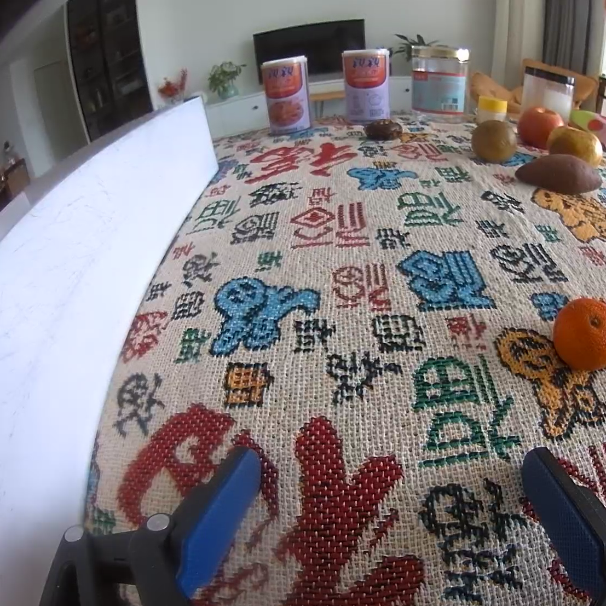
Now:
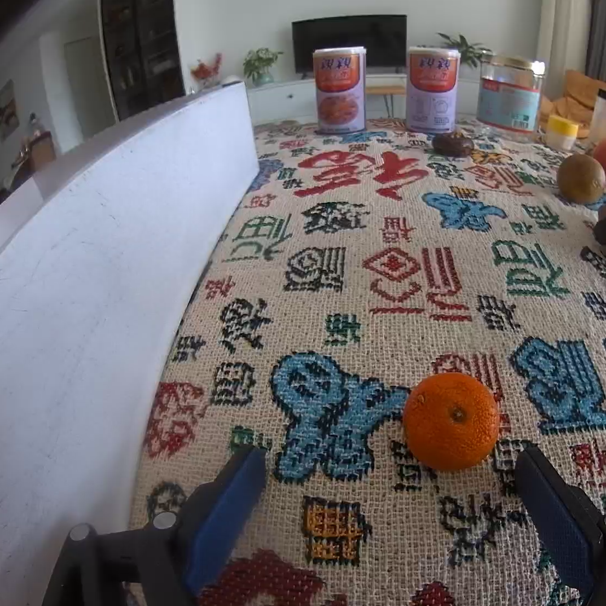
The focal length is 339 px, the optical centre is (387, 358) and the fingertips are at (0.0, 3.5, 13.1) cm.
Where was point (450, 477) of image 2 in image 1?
[337, 341]
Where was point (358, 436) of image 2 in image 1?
[271, 321]
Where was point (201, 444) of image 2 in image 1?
[162, 345]
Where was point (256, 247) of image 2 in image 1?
[212, 221]
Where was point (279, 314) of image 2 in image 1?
[225, 259]
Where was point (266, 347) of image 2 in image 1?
[214, 279]
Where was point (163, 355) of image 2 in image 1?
[138, 299]
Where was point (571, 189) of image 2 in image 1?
[483, 150]
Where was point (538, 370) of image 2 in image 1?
[421, 271]
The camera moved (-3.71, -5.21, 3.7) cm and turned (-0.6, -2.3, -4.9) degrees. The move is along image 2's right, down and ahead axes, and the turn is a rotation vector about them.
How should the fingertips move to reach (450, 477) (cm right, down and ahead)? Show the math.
Same point in image 1: (337, 341)
Lens distortion: small
Corrected for the turn = (337, 341) rotated by (0.6, 2.3, 4.9) degrees = (353, 334)
Shift in y = 334 - 477 = -143 px
Pixels from centre = 334 - 358 = -24 px
Depth = (focal length · move down - pixels from centre · move ahead) / shift = (339 · (-5.21) - (-24) · 3.7) / (-143) = (-1766.19 - (-88.8)) / (-143) = -1677.39 / (-143) = 11.7 cm
Right of the camera ≈ 2.3 cm
Down from the camera ≈ 4.3 cm
Offset = (right, down, depth) - fingertips = (2.3, 4.3, 11.7) - (0.0, 3.5, 13.1) = (2.3, 0.8, -1.4) cm
Is that point where the fingertips would close? maybe
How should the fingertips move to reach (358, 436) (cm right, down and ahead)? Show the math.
Same point in image 1: (271, 321)
Lens distortion: small
Corrected for the turn = (271, 321) rotated by (0.6, 2.3, 4.9) degrees = (290, 309)
Shift in y = 309 - 436 = -127 px
Pixels from centre = 309 - 358 = -49 px
Depth = (focal length · move down - pixels from centre · move ahead) / shift = (339 · (-5.21) - (-49) · 3.7) / (-127) = (-1766.19 - (-181.3)) / (-127) = -1584.89 / (-127) = 12.5 cm
Right of the camera = (x - centre x) · depth / focal length = (358 - 387) · 12.5 / 339 = -1.1 cm
Down from the camera = (y - centre y) · depth / focal length = (436 - 358) · 12.5 / 339 = 2.9 cm
Offset = (right, down, depth) - fingertips = (-1.1, 2.9, 12.5) - (0.0, 3.5, 13.1) = (-1.1, -0.6, -0.6) cm
Is that point where the fingertips would close? yes
